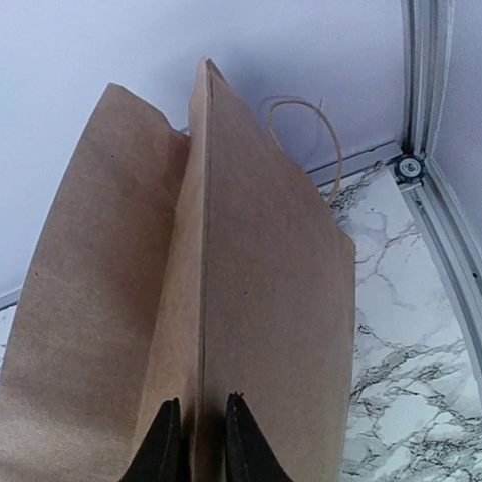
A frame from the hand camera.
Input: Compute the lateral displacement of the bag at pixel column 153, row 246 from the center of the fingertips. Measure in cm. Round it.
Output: The TCP must translate sideways to align with the bag at pixel column 153, row 246, by 2 centimetres to the left.
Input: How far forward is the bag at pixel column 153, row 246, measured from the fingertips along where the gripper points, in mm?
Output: Along the gripper's pointing direction, the bag at pixel column 153, row 246 lies ahead of the fingertips by 87 millimetres.
